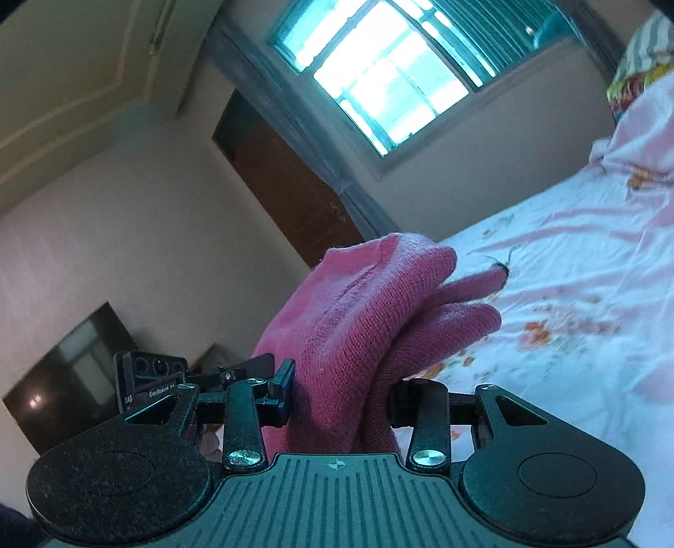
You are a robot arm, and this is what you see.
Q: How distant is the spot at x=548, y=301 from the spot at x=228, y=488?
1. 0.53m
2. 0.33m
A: 1
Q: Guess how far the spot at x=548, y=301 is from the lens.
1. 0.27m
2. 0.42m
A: 2
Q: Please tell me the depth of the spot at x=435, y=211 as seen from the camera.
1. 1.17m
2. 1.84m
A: 2
